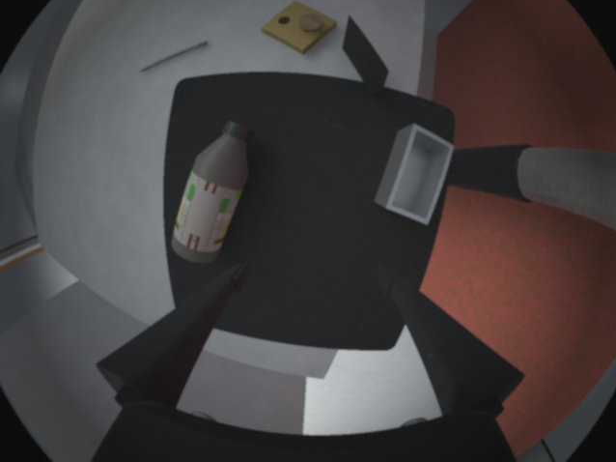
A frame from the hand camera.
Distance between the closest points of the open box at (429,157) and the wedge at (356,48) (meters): 0.05 m
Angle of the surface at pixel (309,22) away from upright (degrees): 90°
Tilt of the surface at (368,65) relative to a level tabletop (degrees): 90°
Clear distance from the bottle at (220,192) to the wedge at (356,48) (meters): 0.13 m
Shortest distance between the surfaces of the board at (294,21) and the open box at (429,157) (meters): 0.14 m
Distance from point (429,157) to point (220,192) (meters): 0.23 m
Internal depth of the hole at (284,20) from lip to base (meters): 0.01 m
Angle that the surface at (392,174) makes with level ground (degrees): 89°
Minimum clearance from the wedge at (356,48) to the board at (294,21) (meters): 0.03 m
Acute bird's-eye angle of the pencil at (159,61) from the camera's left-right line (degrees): 3°
